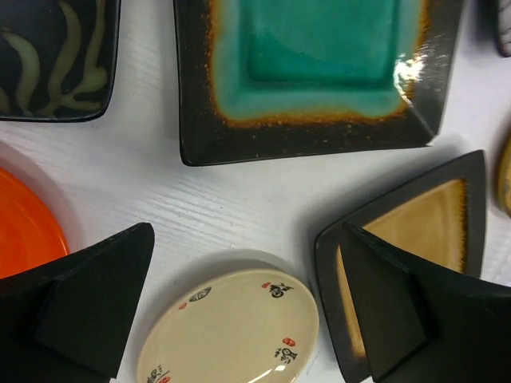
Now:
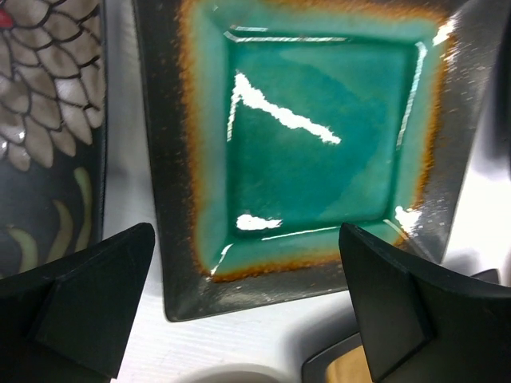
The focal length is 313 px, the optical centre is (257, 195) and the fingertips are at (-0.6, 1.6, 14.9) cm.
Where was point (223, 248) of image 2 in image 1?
[236, 92]
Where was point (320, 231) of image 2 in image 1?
[329, 88]
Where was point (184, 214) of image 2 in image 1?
[202, 34]
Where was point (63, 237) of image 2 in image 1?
[70, 48]
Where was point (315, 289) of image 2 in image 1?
[328, 146]
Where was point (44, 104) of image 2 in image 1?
out of view
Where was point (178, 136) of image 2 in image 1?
out of view
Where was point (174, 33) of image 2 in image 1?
out of view
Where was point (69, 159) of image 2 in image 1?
out of view
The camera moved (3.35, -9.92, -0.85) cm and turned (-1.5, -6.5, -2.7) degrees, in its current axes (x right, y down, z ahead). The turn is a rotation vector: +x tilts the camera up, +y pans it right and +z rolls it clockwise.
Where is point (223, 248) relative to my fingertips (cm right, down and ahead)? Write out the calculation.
Same point in image 1: (236, 92)
Lens distortion: small
Corrected for the turn = (236, 92) rotated by (1.5, 6.5, 2.7) degrees = (277, 83)
Shift in y = 83 - 248 = -165 px
Pixels from centre = 83 - 195 = -112 px
Depth = (focal length * move down - pixels from centre * move ahead) / shift = (313 * (-9.92) - (-112) * (-0.85)) / (-165) = (-3104.96 - 95.2) / (-165) = -3200.16 / (-165) = 19.4 cm
Right of the camera = (x - centre x) * depth / focal length = (223 - 257) * 19.4 / 313 = -2.1 cm
Down from the camera = (y - centre y) * depth / focal length = (248 - 195) * 19.4 / 313 = 3.3 cm
Offset = (right, down, depth) - fingertips = (-2.1, 3.3, 19.4) - (-0.6, 1.6, 14.9) = (-1.5, 1.7, 4.5) cm
If I closed now, would that point be between the fingertips? no
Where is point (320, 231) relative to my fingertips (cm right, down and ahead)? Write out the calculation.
Same point in image 1: (329, 88)
Lens distortion: small
Corrected for the turn = (329, 88) rotated by (1.5, 6.5, 2.7) degrees = (374, 79)
Shift in y = 79 - 231 = -152 px
Pixels from centre = 79 - 195 = -116 px
Depth = (focal length * move down - pixels from centre * move ahead) / shift = (313 * (-9.92) - (-116) * (-0.85)) / (-152) = (-3104.96 - 98.6) / (-152) = -3203.56 / (-152) = 21.1 cm
Right of the camera = (x - centre x) * depth / focal length = (320 - 257) * 21.1 / 313 = 4.2 cm
Down from the camera = (y - centre y) * depth / focal length = (231 - 195) * 21.1 / 313 = 2.4 cm
Offset = (right, down, depth) - fingertips = (4.2, 2.4, 21.1) - (-0.6, 1.6, 14.9) = (4.8, 0.8, 6.2) cm
If I closed now, would that point be between the fingertips? no
